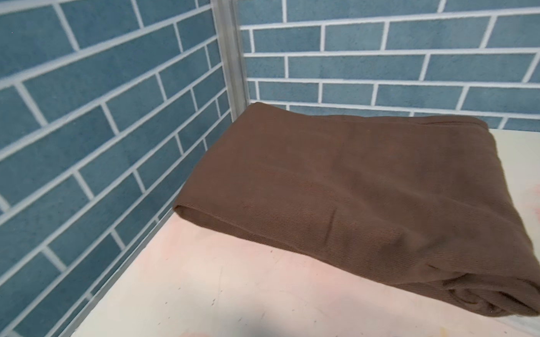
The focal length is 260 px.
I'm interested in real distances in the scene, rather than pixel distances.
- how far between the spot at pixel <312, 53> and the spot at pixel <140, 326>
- 0.425 m
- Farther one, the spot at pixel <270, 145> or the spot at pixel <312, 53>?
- the spot at pixel <312, 53>
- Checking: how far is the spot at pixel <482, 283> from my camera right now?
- 0.183 m
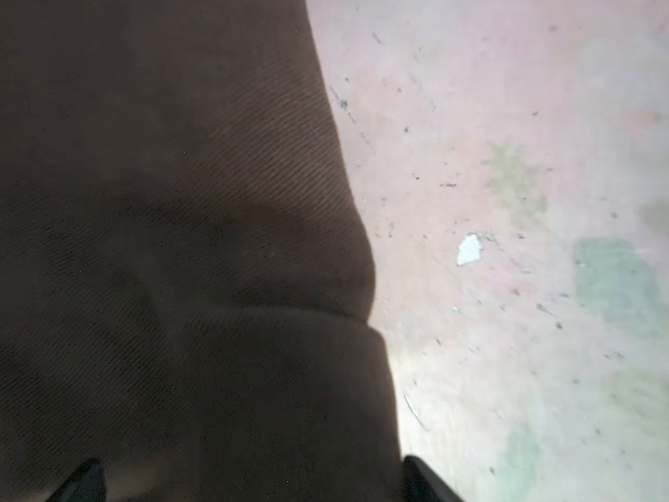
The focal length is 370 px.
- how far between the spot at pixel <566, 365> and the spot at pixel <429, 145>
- 0.104 m
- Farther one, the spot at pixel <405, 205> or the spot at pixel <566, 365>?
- the spot at pixel <566, 365>
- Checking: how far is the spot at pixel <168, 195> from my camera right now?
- 0.105 m
